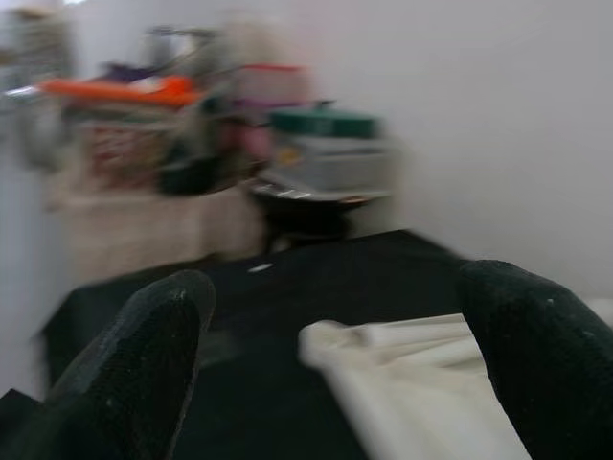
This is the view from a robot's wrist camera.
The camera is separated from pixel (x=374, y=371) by 529 mm.
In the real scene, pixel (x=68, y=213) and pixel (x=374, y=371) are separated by 792 mm, point to point.
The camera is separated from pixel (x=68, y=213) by 910 mm.
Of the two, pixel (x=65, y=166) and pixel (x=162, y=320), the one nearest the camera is pixel (x=162, y=320).
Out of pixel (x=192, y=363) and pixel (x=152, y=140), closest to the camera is pixel (x=192, y=363).
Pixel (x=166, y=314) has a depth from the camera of 75 mm.
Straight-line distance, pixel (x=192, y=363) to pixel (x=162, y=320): 17 mm.
